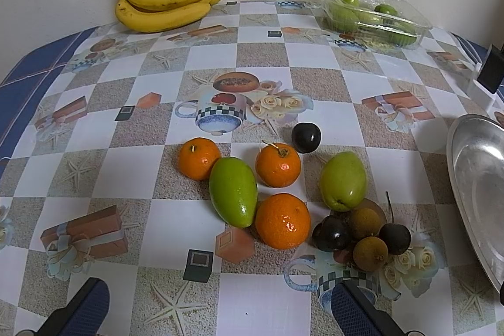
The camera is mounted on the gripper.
**Question:** If you average the pixel positions of the green fruit at (231, 182) and the brown fruit at (369, 251), is the result to the left or right of the green fruit at (231, 182)?
**Answer:** right

**Question:** If we cropped this photo down to only its left half, would the brown fruit at (369, 251) still be in it?
**Answer:** no

